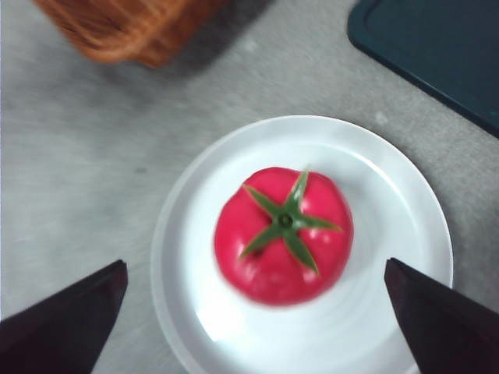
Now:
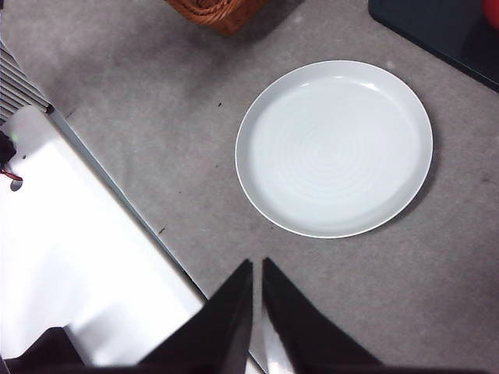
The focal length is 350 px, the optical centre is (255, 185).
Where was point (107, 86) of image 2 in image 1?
out of view
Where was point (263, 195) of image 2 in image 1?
[200, 325]
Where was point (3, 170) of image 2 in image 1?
out of view
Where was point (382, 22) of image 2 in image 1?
[367, 52]
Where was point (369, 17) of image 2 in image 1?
[348, 44]
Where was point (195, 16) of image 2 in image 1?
[92, 51]
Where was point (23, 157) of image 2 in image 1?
out of view
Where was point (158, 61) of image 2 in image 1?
[60, 104]
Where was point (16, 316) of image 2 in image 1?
out of view
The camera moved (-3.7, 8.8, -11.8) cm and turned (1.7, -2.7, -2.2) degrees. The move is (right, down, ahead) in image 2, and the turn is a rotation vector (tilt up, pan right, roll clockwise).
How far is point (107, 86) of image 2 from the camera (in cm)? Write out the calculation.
Same point in image 1: out of view, so can't triangulate
Estimated depth: about 46.6 cm
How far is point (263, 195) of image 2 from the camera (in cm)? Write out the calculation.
Same point in image 1: (200, 325)
Lens distortion: small
With the camera's turn undone = (200, 325) rotated by (-1.7, 2.7, 2.2) degrees = (211, 334)
Parallax in y = 334 - 195 = 139 px
Pixels from centre = 334 - 185 = 149 px
Depth = (focal length * move down - pixels from centre * move ahead) / parallax = (350 * 8.8 - 149 * (-11.8)) / 139 = (3080 - (-1758.2)) / 139 = 4838.2 / 139 = 34.8 cm
